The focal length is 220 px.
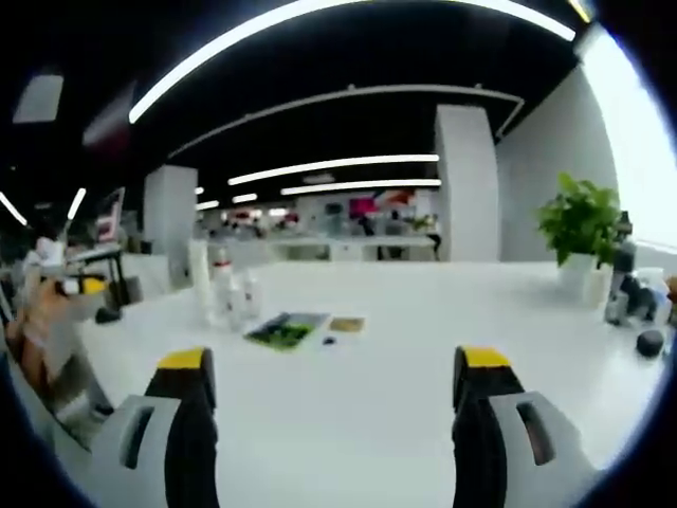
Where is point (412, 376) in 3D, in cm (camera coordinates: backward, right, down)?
(-25.9, 10.2, 16.4)

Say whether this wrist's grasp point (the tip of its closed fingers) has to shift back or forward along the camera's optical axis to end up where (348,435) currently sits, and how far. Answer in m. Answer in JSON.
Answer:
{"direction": "forward", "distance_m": 0.042}

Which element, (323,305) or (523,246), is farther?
(523,246)

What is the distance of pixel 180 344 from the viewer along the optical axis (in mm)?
329

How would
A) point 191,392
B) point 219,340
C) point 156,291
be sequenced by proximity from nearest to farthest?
point 191,392 → point 219,340 → point 156,291

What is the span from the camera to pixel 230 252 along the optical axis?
3085mm

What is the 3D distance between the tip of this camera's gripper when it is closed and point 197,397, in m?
0.093

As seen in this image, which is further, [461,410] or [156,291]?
[156,291]

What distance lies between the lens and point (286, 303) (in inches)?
23.03

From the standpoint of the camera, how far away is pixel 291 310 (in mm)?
530

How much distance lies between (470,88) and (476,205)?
5.007ft

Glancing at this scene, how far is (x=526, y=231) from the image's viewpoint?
2.326 meters

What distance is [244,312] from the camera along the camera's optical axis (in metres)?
0.491

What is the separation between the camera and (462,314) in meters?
0.427

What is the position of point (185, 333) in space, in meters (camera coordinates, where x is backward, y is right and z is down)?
(-0.375, -0.315, 0.167)

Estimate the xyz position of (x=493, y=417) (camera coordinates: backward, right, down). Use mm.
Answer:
(-45, 52, 54)

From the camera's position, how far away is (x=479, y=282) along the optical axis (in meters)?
0.659

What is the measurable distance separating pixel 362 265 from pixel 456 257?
1.944 metres

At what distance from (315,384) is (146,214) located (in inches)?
204.30

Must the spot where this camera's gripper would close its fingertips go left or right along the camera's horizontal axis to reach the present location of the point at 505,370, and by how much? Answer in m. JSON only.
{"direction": "right", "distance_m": 0.061}

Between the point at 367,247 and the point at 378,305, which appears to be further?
the point at 367,247

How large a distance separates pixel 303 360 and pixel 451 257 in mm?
2639

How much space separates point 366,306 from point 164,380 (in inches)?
19.92

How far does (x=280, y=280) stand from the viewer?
835mm

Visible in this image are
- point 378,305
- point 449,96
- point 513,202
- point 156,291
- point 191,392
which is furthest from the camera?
point 513,202

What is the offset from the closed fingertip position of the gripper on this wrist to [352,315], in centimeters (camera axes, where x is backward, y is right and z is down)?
(-36.0, 2.6, 8.1)

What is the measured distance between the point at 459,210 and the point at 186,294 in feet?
9.040
